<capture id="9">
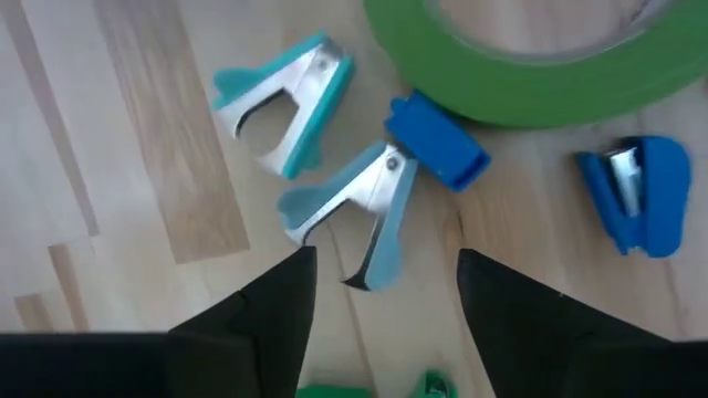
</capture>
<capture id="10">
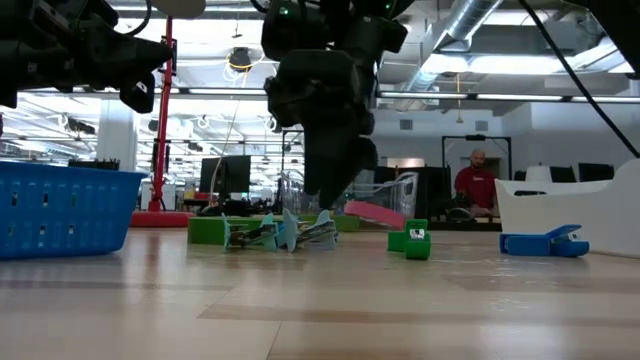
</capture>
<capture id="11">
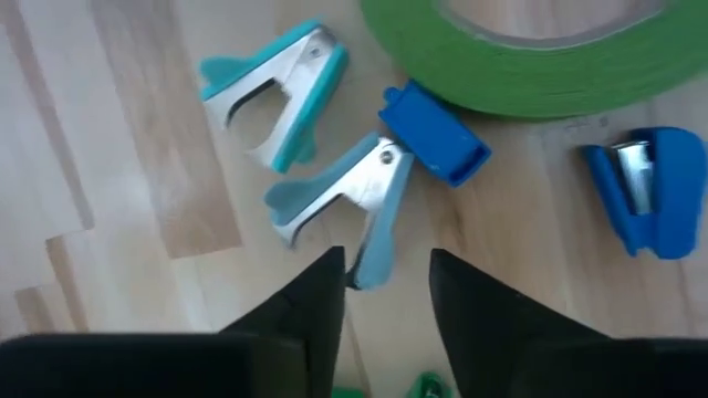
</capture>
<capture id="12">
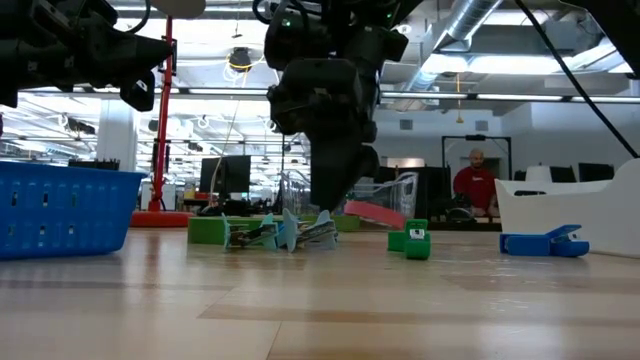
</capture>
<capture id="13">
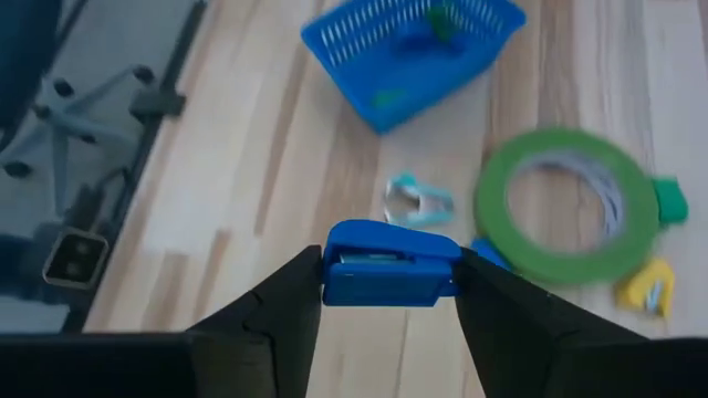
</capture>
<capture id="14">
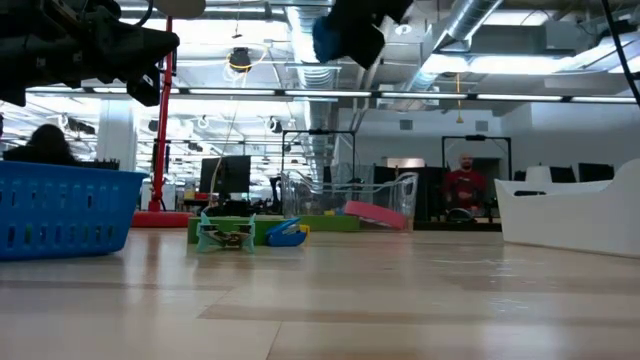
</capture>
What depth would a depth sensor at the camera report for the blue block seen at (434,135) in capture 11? Roughly 11.2 centimetres.
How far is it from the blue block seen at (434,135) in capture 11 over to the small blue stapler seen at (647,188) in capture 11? Roughly 6.4 centimetres.
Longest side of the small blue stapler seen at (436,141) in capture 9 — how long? Roughly 4.0 centimetres.
